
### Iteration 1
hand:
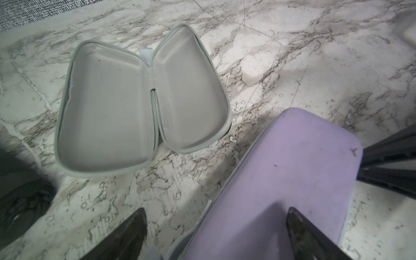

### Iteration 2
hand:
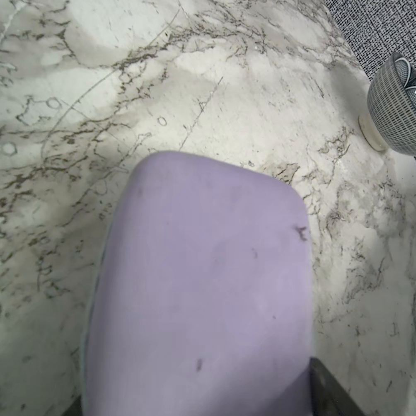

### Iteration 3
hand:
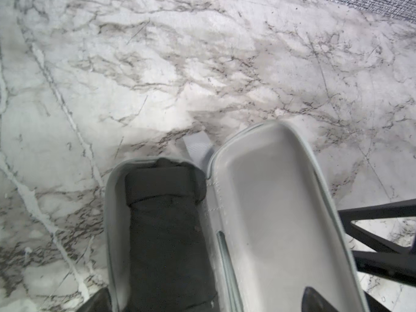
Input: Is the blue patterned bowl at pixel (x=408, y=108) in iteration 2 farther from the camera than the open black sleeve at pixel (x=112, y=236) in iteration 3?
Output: yes
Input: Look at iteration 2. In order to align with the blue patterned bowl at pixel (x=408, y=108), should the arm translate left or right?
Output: right
